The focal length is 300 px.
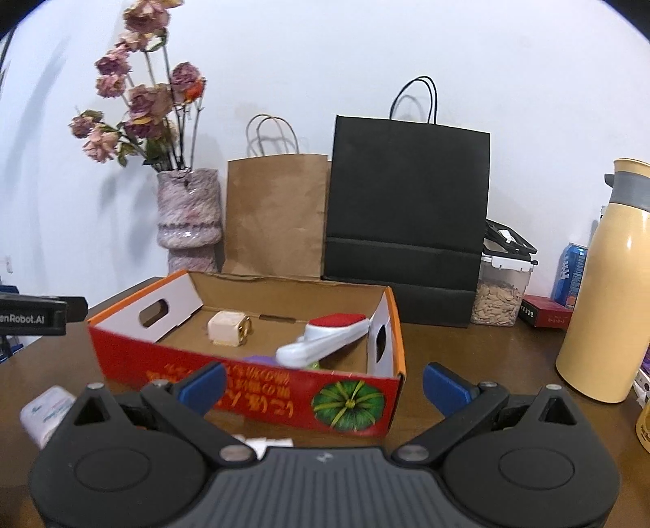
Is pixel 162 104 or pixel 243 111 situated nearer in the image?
pixel 162 104

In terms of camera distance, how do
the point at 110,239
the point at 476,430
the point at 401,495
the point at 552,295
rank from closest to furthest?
the point at 401,495 → the point at 476,430 → the point at 552,295 → the point at 110,239

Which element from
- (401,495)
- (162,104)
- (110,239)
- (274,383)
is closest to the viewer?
(401,495)

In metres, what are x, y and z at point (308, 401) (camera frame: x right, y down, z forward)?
(-0.015, 0.087, 0.235)

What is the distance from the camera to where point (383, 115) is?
1.595 feet

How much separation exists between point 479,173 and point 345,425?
400 mm

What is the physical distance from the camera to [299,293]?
44.7 cm

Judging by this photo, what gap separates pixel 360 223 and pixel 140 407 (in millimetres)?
421

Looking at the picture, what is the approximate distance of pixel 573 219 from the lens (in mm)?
476

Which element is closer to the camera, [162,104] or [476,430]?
[476,430]

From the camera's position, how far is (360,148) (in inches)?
16.65

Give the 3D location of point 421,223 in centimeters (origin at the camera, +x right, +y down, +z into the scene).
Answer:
(14.5, -10.8, 43.8)

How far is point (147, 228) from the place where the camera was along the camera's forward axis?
643 mm

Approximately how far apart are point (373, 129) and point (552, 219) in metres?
0.420

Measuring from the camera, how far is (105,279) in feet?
2.365

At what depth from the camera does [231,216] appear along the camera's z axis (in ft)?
1.812

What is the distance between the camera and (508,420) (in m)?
0.077

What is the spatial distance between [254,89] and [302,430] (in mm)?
608

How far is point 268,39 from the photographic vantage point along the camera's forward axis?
1.498 feet

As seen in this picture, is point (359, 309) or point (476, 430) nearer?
point (476, 430)

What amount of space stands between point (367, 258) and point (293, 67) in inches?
16.45

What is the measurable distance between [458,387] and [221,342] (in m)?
0.334

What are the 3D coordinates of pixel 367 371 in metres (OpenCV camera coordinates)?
(0.047, 0.090, 0.341)
